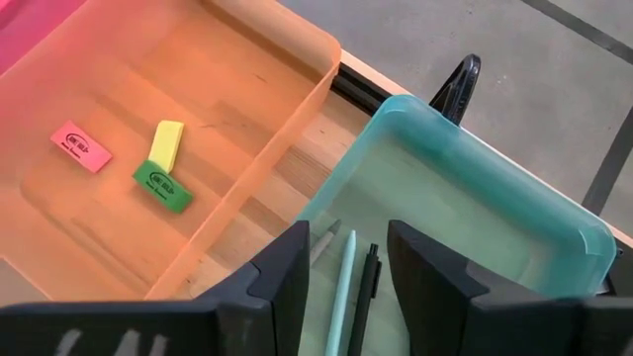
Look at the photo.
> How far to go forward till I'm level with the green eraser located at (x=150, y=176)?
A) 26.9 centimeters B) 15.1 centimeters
B
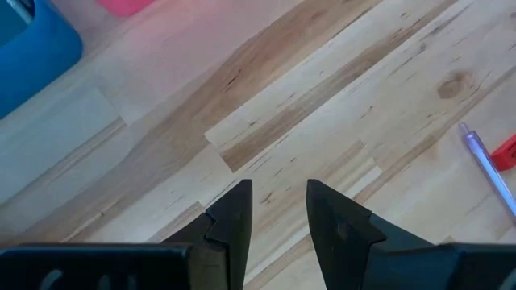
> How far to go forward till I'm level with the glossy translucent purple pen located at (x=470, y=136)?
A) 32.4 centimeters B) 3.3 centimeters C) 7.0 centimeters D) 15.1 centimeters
D
